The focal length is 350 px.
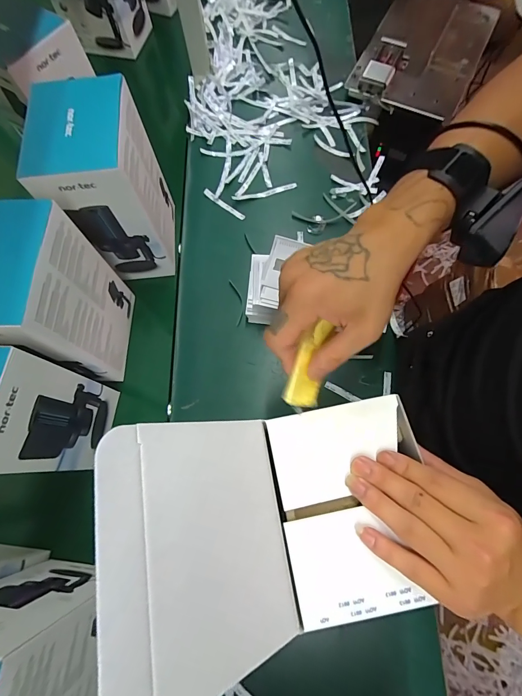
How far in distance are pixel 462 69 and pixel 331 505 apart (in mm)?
853

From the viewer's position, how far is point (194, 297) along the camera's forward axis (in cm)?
56.5

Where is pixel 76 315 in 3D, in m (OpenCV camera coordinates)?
(-0.220, -0.039, 0.419)

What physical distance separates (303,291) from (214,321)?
0.333 meters

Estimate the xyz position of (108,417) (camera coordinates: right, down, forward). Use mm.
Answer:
(-215, 99, 497)

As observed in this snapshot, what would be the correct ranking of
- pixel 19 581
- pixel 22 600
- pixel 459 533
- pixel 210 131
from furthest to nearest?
pixel 210 131, pixel 19 581, pixel 22 600, pixel 459 533

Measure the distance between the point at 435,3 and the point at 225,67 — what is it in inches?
20.83

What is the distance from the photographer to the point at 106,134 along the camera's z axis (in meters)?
0.403

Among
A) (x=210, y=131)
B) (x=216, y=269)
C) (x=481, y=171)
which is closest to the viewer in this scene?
(x=481, y=171)

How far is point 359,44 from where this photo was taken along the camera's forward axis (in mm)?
1381

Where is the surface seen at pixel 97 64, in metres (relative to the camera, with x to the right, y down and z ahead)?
(-0.365, -0.634, 0.784)

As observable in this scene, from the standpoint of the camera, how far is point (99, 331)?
0.470 meters

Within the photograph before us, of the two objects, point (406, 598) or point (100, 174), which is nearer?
point (406, 598)

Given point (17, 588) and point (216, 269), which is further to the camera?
point (216, 269)

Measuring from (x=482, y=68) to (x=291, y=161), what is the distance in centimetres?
86.5

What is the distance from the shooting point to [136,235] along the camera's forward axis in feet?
1.616

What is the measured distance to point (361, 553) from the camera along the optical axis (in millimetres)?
255

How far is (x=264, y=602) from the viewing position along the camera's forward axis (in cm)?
23.2

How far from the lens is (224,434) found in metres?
0.254

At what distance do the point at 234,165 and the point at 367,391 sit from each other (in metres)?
0.479

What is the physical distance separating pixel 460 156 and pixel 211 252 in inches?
16.40

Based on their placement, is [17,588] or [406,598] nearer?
[406,598]

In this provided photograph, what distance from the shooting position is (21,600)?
33.6cm
